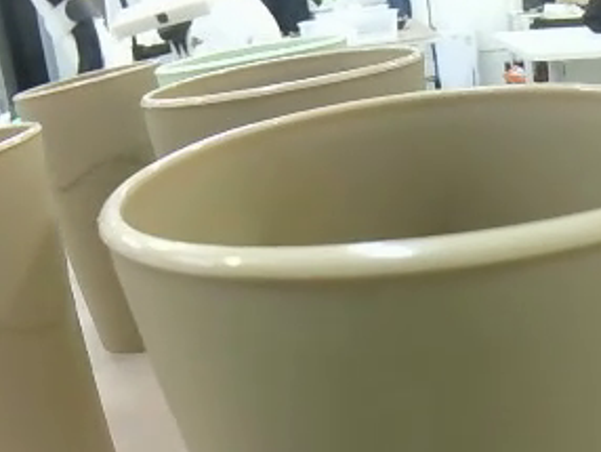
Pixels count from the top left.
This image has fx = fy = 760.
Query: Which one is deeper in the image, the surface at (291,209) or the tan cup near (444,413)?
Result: Of the two, the tan cup near (444,413) and the surface at (291,209), the farther is the surface at (291,209).
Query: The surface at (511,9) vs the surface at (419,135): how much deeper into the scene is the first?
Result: The distance from the camera to the surface at (511,9) exceeds that to the surface at (419,135) by 589.9 centimeters.
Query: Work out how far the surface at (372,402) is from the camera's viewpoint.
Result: The range from the camera to the surface at (372,402) is 6.1 centimeters.
